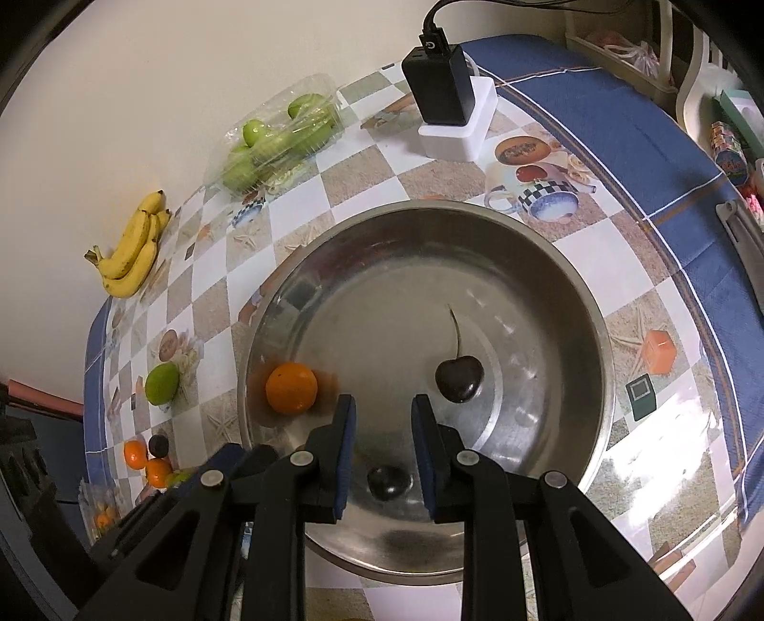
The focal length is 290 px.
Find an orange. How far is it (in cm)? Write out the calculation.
Position in the image: (291, 387)
Edges: (291, 361), (291, 415)
Span in the image = 415 - 361 = 54 px
True span ≈ 3.6 cm
Distance = focal length * true span / span in the image = 290 * 3.6 / 54 = 19.3 cm
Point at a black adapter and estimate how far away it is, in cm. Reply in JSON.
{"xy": [440, 81], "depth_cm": 14.9}
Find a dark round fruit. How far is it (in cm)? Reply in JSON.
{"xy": [388, 483], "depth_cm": 14.6}
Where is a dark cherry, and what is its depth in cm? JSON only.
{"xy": [459, 379], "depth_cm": 15.0}
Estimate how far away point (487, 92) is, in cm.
19.1
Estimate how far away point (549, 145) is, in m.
0.18
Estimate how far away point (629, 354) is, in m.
0.13
